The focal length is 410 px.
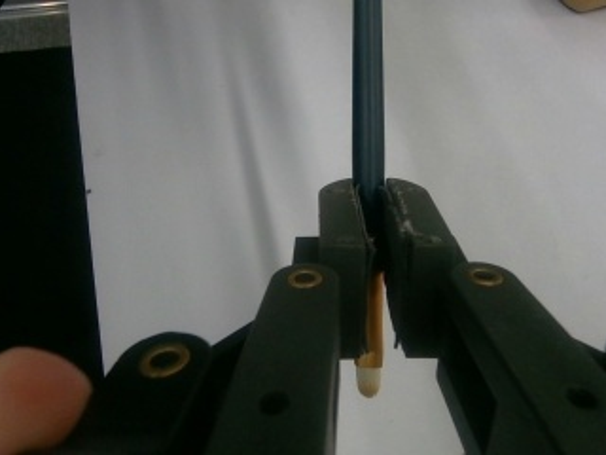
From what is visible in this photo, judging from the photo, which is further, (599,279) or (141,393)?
(599,279)

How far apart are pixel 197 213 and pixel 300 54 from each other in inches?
4.25

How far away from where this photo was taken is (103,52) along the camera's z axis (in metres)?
0.224

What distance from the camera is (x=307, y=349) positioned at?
5.7 centimetres

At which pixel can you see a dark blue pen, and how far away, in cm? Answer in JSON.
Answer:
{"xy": [370, 105], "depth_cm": 10.4}

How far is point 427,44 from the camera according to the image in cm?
23.6

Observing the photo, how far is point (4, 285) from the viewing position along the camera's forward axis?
17.9cm

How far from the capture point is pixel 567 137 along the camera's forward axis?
212 millimetres

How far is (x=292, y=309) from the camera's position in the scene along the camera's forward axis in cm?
6.7

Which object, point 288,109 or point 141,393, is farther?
point 288,109

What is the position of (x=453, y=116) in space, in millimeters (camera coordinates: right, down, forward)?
(81, -60, 215)

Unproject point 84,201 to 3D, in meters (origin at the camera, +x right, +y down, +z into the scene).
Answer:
(-0.097, -0.011, 0.193)

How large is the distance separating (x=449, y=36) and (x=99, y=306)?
0.233m

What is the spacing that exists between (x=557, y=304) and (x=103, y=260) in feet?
0.651

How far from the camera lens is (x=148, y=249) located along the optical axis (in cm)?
18.1

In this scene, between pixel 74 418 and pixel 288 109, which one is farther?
pixel 288 109

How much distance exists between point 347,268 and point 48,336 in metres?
0.144

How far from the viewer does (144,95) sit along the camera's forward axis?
0.214m
